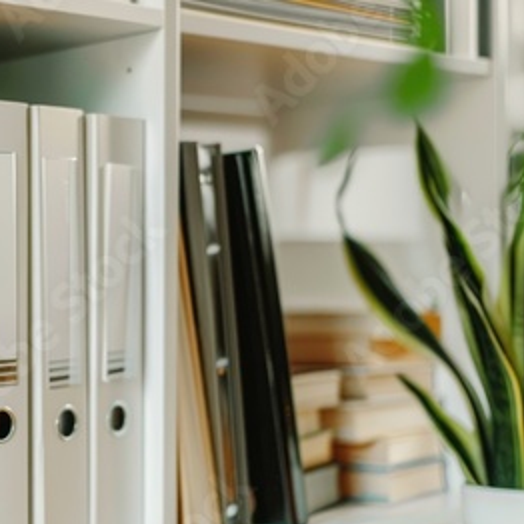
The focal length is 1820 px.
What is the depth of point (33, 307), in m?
1.324
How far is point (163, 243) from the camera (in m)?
1.378
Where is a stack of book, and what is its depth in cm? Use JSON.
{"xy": [371, 405], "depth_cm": 169.5}
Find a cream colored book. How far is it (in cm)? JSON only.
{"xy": [193, 433], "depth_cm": 144.0}
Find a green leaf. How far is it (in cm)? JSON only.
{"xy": [403, 315], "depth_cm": 152.2}
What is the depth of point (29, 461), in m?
1.329
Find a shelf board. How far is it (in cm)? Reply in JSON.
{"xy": [309, 41], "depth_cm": 150.3}
